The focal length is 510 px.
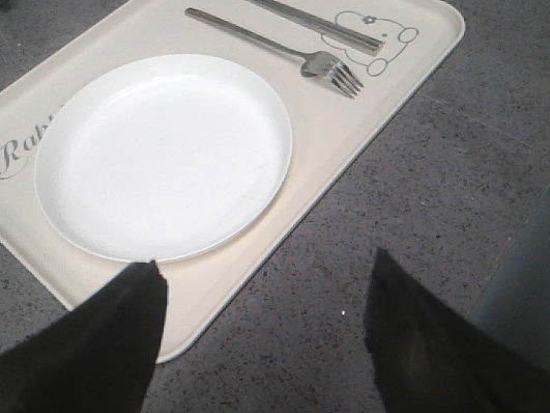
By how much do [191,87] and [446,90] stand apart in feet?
0.670

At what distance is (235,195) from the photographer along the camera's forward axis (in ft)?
1.163

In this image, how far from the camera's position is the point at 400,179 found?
0.359 metres

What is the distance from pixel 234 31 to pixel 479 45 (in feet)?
0.682

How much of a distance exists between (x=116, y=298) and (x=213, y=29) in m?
0.400

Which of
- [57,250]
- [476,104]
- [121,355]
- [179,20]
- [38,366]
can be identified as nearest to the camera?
[38,366]

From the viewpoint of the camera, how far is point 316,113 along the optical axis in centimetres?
39.3

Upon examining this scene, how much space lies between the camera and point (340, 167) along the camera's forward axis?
359mm

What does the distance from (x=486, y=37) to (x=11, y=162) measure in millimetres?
393

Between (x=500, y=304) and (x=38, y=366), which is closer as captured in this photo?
(x=38, y=366)

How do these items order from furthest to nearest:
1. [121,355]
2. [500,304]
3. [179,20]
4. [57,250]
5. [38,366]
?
[179,20], [57,250], [500,304], [121,355], [38,366]

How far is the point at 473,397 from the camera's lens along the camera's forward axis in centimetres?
7.6

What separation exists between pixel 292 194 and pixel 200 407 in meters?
0.147

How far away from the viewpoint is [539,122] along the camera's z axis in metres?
0.376

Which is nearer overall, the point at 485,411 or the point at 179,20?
the point at 485,411

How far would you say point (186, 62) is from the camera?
1.341 feet

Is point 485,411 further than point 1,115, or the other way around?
point 1,115

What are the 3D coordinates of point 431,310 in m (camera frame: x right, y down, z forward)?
(0.028, 0.019, 0.094)

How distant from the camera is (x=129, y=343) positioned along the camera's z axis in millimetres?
98

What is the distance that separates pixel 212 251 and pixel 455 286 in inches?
6.05

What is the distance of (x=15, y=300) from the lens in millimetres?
328

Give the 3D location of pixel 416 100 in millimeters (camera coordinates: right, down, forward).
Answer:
(110, -83, 395)

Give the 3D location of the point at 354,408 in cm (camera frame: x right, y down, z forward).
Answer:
(4.3, 10.9, 28.5)
